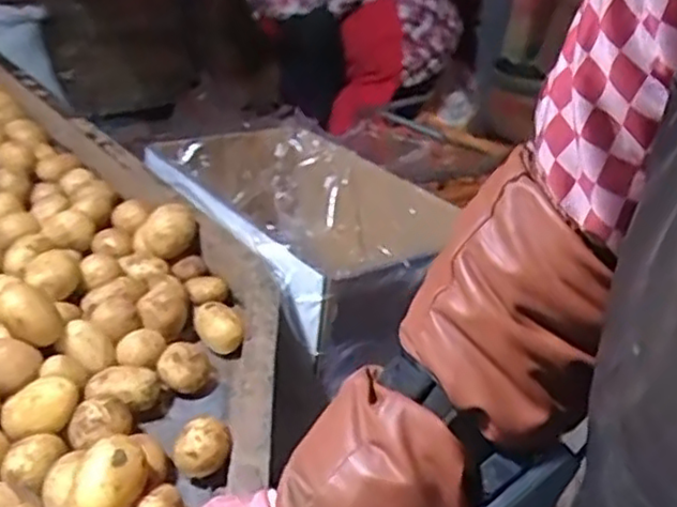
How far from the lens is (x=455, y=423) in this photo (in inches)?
15.92

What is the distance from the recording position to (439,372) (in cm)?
40.9

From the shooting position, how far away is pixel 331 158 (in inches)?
40.25

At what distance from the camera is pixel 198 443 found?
1.767 feet

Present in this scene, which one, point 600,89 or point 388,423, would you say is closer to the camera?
point 600,89

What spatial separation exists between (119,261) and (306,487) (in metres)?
0.413

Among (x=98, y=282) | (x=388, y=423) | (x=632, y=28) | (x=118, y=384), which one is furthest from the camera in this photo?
(x=98, y=282)

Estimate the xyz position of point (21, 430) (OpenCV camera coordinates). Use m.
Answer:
(-0.239, 0.134, 0.557)

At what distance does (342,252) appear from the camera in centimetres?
101.1

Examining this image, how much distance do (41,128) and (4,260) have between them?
36.0 cm

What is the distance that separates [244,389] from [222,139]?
0.508m

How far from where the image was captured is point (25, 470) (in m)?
0.516

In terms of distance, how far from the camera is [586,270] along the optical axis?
368mm

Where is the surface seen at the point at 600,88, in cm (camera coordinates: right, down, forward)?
(11.5, -7.3, 32.0)

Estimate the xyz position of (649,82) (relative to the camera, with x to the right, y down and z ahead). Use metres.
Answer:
(0.129, -0.071, 0.303)

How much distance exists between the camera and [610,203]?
33.4 cm

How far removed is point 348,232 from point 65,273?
0.426 metres

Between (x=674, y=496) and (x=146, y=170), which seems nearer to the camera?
(x=674, y=496)

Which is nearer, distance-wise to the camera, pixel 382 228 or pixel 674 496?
pixel 674 496

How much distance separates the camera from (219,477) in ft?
1.804

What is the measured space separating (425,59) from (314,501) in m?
1.891

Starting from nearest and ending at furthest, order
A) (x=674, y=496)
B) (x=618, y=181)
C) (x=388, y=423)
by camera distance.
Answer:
(x=674, y=496) → (x=618, y=181) → (x=388, y=423)

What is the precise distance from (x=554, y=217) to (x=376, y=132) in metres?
1.194
